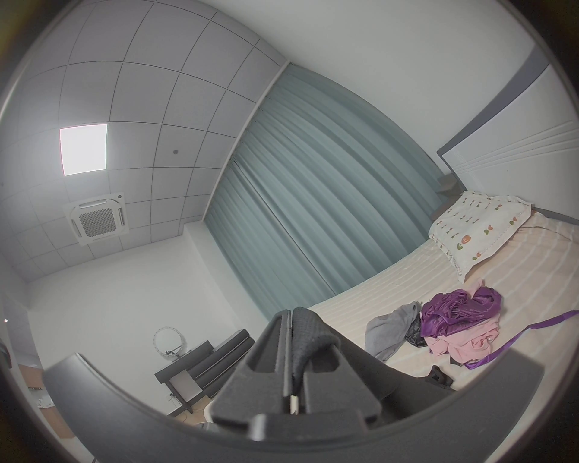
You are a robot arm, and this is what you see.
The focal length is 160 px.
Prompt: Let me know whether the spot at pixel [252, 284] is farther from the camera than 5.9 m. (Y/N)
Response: N.

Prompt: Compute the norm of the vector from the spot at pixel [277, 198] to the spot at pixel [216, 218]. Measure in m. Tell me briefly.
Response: About 1.60 m.

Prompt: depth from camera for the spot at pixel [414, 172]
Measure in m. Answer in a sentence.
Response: I'd say 1.13 m.

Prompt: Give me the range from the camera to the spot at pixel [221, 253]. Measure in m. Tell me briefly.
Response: Close to 3.06 m.

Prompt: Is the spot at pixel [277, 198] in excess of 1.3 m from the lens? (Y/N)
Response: Y.

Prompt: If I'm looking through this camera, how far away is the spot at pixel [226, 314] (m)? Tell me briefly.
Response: Roughly 2.68 m.

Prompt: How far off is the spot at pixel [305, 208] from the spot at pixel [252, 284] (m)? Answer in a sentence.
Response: That's roughly 1.76 m.

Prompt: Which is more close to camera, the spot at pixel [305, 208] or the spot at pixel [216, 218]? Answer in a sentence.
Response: That would be the spot at pixel [305, 208].

